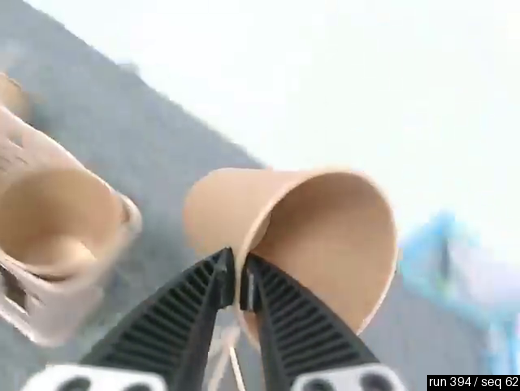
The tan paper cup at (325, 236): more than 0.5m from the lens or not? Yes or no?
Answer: No.
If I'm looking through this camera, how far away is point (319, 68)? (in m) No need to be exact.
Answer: Around 0.48m.
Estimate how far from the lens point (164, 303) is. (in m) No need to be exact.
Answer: Estimated at 0.10m.
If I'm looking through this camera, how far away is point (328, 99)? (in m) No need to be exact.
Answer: The depth is 0.51m.
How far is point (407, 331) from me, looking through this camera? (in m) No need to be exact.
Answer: Roughly 0.54m from the viewpoint.
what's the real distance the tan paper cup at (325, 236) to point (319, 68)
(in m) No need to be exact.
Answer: About 0.34m, straight-line.
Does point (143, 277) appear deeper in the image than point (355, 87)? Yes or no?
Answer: No.
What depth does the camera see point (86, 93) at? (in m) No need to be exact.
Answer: Close to 0.50m.
